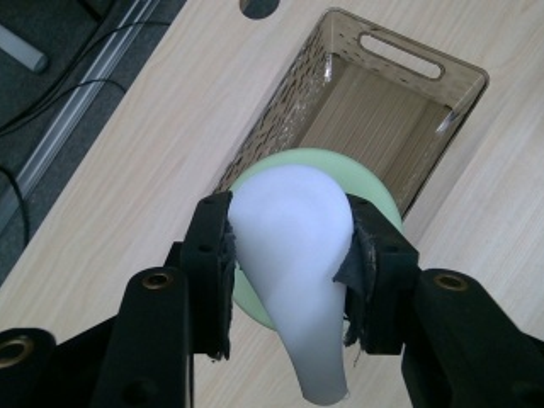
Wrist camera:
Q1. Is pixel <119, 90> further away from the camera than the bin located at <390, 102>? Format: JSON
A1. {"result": true}

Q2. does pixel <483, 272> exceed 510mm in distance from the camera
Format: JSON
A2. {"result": false}

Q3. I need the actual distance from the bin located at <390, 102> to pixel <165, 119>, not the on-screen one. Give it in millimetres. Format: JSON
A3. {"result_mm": 255}

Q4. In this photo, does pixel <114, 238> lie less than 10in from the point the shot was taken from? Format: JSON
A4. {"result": false}

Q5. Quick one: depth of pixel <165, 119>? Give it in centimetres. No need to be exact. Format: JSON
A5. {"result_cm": 43}

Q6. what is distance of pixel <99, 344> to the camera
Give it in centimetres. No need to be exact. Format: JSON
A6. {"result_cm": 6}

